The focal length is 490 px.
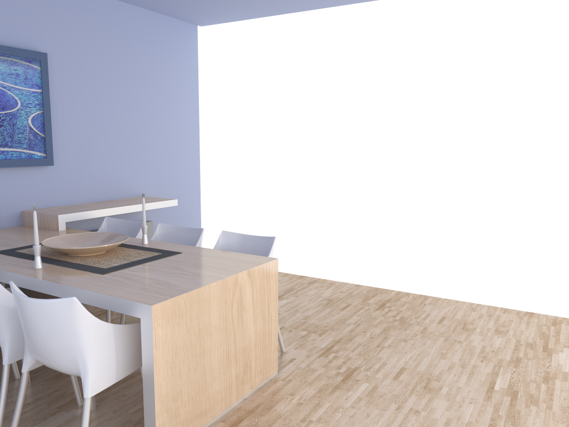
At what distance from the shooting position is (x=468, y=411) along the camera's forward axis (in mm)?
2589

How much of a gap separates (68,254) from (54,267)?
0.99 ft

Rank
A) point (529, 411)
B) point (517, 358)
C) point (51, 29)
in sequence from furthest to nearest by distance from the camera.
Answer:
point (51, 29)
point (517, 358)
point (529, 411)

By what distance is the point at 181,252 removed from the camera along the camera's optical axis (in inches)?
119

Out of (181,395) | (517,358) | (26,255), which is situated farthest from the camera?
(517,358)

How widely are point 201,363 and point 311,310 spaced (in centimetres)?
190

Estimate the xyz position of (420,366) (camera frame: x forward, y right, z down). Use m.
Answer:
(3.10, 0.86, 0.96)

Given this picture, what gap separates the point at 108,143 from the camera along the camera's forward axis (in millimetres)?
4631

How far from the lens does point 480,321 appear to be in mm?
3902

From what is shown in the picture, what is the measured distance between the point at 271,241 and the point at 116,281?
43.2 inches

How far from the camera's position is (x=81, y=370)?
2.00 m

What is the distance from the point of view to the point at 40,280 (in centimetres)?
242

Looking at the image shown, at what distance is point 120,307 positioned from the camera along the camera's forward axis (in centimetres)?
214

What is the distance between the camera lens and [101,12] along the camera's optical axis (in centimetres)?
446

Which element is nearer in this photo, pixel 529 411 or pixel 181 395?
pixel 181 395

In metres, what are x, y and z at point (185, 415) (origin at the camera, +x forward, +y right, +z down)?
(2.28, -0.46, 0.93)

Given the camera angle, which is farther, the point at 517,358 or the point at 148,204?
the point at 148,204

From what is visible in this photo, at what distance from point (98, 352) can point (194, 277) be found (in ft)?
1.99

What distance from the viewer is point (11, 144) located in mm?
3773

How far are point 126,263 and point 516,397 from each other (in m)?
2.28

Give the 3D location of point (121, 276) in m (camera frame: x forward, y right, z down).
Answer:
(2.49, -0.82, 0.32)

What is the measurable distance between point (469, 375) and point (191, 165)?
3763 millimetres

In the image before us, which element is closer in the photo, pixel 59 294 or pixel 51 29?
pixel 59 294
